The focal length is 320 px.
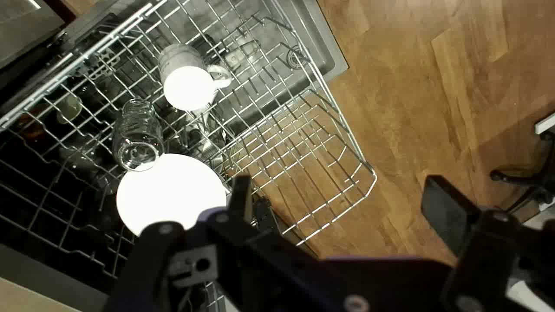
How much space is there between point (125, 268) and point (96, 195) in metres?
0.693

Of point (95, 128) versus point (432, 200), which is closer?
point (432, 200)

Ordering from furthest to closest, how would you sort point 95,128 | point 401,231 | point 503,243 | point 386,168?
1. point 401,231
2. point 386,168
3. point 95,128
4. point 503,243

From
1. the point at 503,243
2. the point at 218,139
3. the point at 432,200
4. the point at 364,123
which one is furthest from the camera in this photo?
the point at 364,123

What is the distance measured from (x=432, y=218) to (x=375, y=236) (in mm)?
1985

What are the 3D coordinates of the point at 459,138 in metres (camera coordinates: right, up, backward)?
(0.974, 0.102, -1.723)

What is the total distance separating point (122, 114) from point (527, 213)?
2.596 metres

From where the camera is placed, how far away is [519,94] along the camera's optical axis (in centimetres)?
166.6

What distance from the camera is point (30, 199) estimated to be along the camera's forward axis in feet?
1.829

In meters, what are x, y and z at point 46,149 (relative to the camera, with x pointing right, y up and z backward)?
(-0.445, 0.014, -0.609)

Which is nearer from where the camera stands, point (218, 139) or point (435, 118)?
point (218, 139)

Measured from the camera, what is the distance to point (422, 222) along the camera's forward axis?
203.7 centimetres

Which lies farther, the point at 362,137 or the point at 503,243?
the point at 362,137

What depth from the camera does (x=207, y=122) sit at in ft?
2.308

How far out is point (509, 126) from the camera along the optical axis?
1.773 m

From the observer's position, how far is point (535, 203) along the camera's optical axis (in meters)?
2.142

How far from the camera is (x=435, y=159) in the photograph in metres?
1.763

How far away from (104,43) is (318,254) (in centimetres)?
178.2

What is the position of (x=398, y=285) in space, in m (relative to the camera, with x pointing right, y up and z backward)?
(0.032, -0.035, -0.085)

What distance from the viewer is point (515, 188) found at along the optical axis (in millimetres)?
2097

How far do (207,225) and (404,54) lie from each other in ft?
4.809

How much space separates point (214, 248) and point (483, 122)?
1956mm

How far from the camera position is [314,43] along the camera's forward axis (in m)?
1.032
